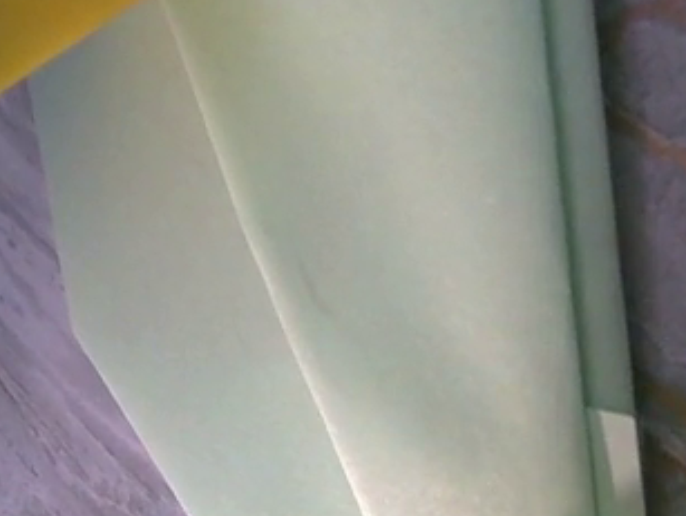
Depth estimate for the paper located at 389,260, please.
Its depth is about 8.4 centimetres.

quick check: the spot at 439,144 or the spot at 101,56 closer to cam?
The spot at 439,144 is closer.

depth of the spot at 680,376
Around 6.3 centimetres.

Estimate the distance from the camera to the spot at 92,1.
It's roughly 7.7 centimetres from the lens.

